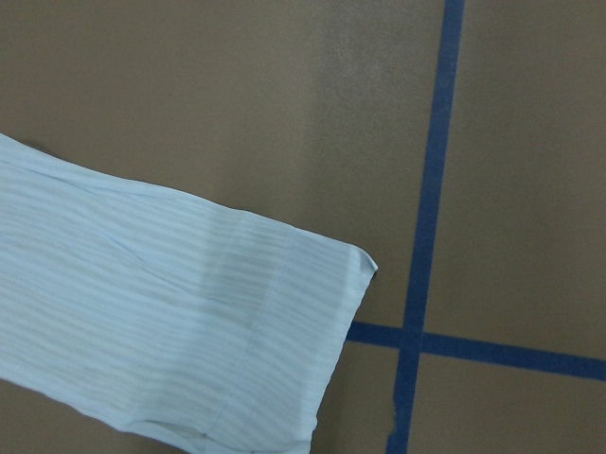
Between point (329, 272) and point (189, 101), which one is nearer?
point (329, 272)

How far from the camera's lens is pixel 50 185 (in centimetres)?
23.2

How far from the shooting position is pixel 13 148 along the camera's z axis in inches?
9.26

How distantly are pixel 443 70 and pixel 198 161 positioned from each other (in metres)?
0.135

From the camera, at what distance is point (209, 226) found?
0.735 feet

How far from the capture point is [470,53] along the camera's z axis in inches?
8.84

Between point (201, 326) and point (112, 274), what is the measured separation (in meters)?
0.054

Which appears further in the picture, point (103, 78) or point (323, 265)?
point (103, 78)

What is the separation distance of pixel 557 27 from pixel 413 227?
0.126 meters

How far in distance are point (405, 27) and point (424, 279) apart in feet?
0.429

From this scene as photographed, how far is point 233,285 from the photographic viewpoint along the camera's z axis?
219mm

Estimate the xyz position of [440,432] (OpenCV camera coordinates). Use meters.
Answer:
(0.066, 0.100, 0.210)

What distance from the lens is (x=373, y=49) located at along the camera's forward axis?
0.228 meters

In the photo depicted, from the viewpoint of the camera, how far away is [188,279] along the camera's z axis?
22.2 centimetres

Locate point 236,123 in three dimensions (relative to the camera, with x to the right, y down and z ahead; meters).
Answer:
(-0.036, -0.054, 0.230)

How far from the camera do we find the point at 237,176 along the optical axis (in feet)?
0.748

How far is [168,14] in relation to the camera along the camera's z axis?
239 millimetres

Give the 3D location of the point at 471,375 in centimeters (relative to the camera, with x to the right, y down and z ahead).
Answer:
(8.1, 7.3, 21.1)

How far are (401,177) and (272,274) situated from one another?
0.082 meters

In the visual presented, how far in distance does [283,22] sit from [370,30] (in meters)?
0.046
